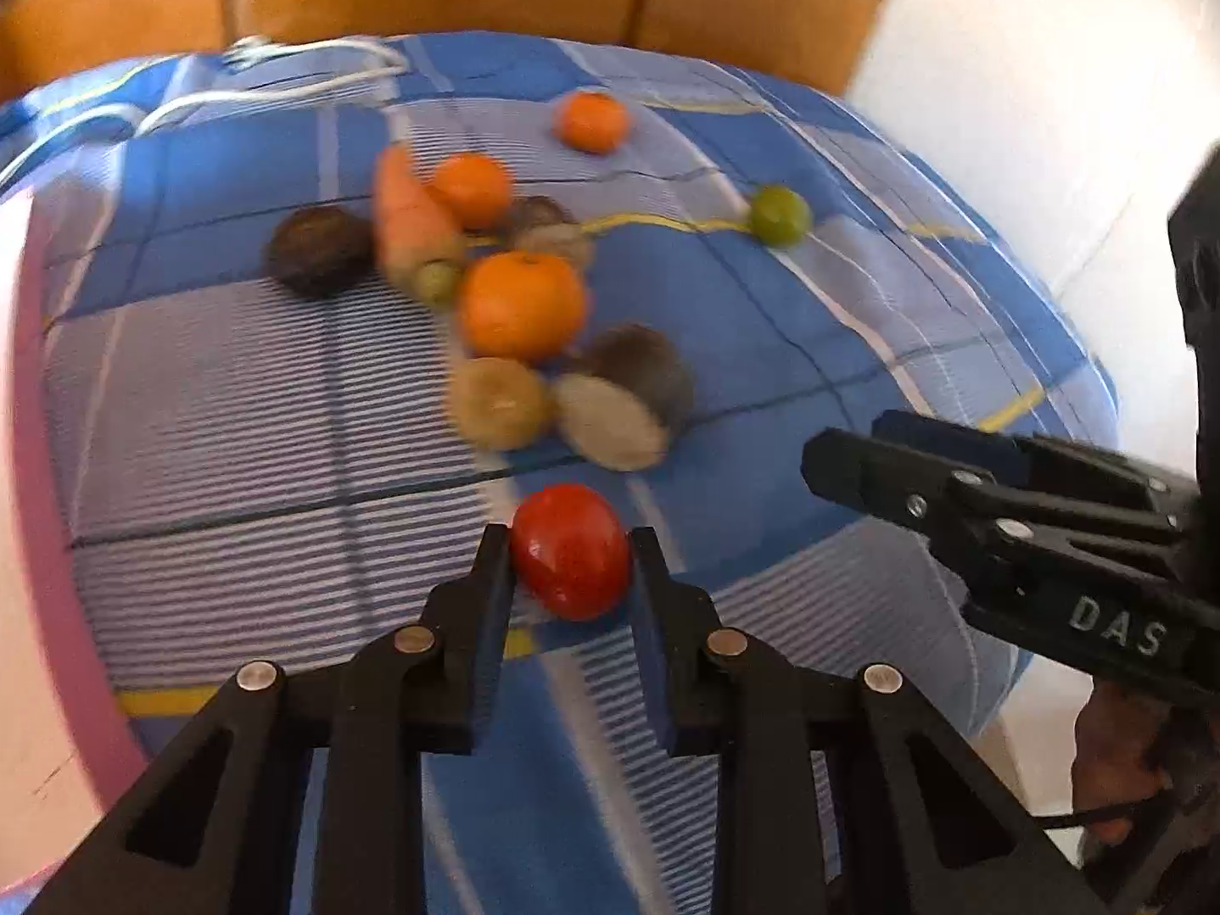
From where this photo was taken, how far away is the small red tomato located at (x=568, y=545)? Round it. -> 11 centimeters
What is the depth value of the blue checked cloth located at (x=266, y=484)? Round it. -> 13 centimeters
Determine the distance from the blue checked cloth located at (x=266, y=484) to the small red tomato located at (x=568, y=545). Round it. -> 9 centimeters
